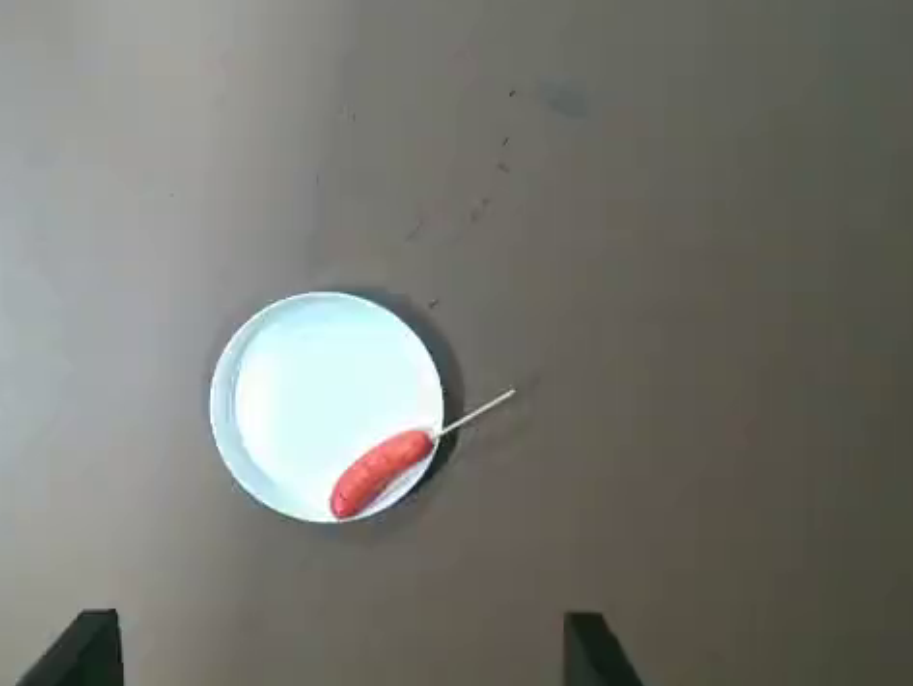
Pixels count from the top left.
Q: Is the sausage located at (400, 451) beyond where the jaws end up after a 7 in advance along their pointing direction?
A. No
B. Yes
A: B
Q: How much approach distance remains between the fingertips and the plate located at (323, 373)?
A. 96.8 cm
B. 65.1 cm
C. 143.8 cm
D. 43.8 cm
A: D
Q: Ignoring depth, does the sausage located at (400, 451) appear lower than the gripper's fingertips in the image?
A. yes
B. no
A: B
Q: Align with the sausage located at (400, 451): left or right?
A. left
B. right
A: B
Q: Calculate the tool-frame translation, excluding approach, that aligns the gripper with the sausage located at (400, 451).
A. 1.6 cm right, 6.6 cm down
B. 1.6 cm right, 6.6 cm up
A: A
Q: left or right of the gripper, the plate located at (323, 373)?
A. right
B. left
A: B
